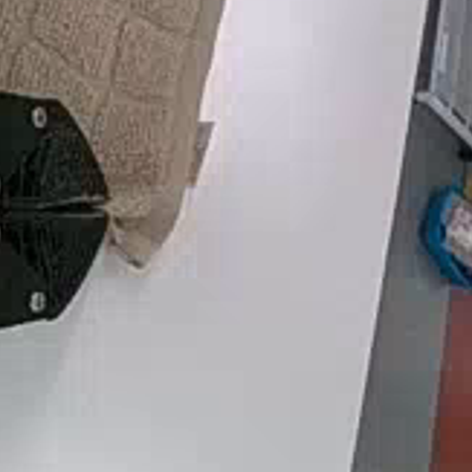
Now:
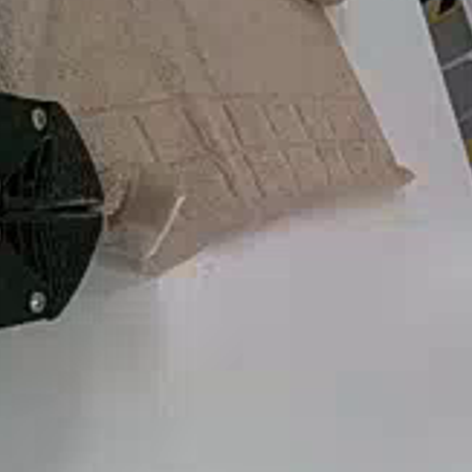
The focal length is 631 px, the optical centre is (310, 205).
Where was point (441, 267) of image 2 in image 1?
[231, 315]
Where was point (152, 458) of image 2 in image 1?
out of view
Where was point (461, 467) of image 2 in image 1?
out of view
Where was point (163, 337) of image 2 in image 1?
out of view
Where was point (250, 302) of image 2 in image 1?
out of view
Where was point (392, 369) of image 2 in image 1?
out of view
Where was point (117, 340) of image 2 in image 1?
out of view
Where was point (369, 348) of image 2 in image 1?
out of view
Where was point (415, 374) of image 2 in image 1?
out of view
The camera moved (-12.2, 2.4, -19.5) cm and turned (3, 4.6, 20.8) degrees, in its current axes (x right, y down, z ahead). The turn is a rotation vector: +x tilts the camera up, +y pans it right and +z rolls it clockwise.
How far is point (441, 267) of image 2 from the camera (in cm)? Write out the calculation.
Same point in image 1: (231, 315)
Lens distortion: small
With the camera's turn undone = (231, 315) rotated by (-3, -4.6, -20.8) degrees = (230, 381)
Parallax in x = 230 - 441 = -211 px
Pixels from centre = 230 - 310 = -80 px
Depth = (focal length * move right - pixels from centre * move ahead) / parallax = (631 * (-12.2) - (-80) * (-19.5)) / (-211) = (-7698.2 - 1560) / (-211) = -9258.2 / (-211) = 43.9 cm
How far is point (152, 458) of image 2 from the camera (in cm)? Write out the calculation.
Same point in image 1: out of view, so can't triangulate
Depth ≈ 22.6 cm
